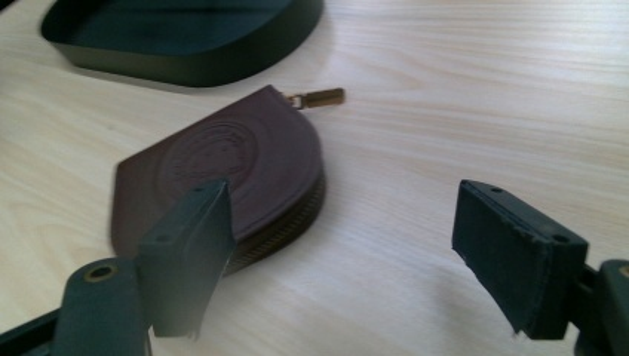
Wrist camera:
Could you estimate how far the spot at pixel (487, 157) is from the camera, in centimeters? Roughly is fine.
15 centimeters
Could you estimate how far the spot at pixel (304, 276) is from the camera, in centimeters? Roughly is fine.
15 centimeters
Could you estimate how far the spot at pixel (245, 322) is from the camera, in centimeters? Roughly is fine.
14 centimeters
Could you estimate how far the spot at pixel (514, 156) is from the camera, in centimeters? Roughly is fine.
15 centimeters
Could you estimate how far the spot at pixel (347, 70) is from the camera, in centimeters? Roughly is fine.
21 centimeters
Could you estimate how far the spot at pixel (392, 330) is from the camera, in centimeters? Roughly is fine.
13 centimeters
